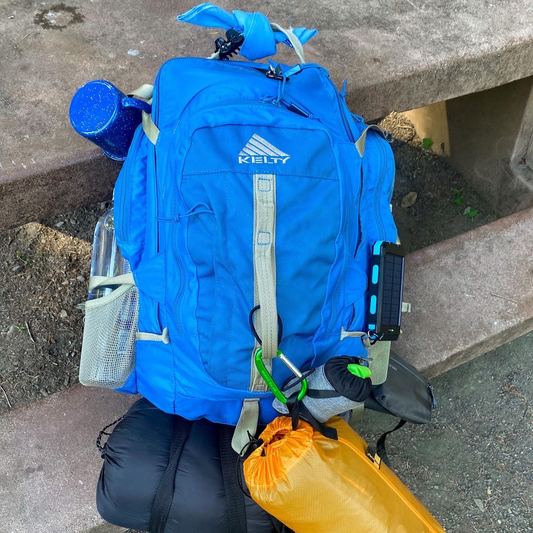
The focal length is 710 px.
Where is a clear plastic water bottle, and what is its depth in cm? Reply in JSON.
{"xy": [110, 314], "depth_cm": 104.4}
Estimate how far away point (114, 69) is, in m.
1.213
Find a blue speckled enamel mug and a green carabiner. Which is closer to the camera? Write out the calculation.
Blue speckled enamel mug: at (106, 117), depth ≈ 104.3 cm
Green carabiner: at (273, 382), depth ≈ 92.5 cm
Compare the depths: 92.5 < 104.3
Answer: green carabiner
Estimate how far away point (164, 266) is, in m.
0.990
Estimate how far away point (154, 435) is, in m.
1.024
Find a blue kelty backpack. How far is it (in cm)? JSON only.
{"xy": [249, 224], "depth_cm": 94.0}
